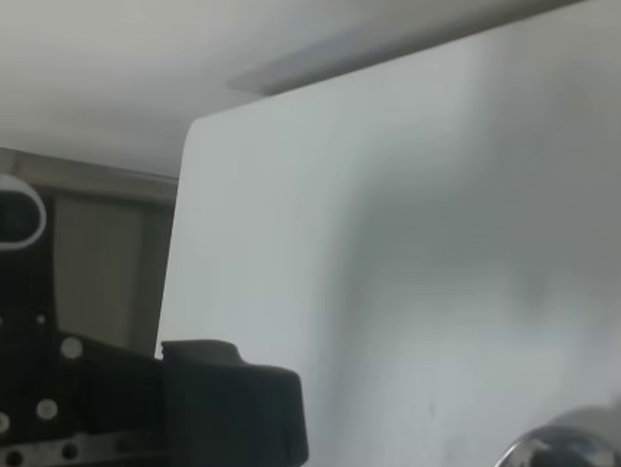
Q: I need to know: is the surface at (406, 298) over 0.7 meters from the camera? Reply YES or NO.
A: NO
Q: Estimate how far from the lens the surface at (422, 380) is.
A: About 0.390 meters
Q: does the surface at (312, 36) sit further than 0.33 meters away from the lens
Reply YES or NO.
A: YES
Q: I'd like the distance from the camera to the surface at (205, 143).
A: About 0.727 meters
